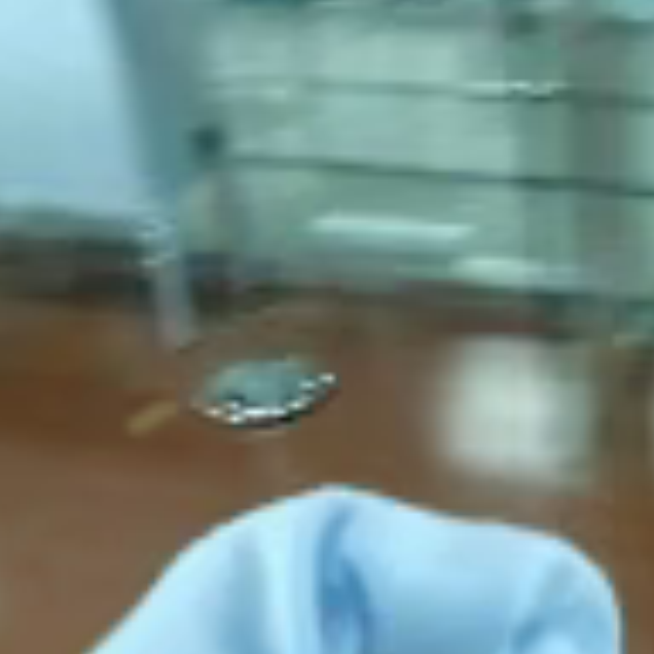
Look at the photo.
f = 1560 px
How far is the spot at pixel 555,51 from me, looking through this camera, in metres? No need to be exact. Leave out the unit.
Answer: 1.50
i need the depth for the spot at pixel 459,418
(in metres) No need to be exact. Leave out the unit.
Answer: 1.44
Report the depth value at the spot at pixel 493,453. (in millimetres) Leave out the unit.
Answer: 1376
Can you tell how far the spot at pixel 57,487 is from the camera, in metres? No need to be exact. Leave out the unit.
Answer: 1.41
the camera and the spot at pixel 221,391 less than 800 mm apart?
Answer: no
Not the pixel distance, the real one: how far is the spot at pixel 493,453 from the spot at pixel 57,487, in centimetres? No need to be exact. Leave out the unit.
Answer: 39
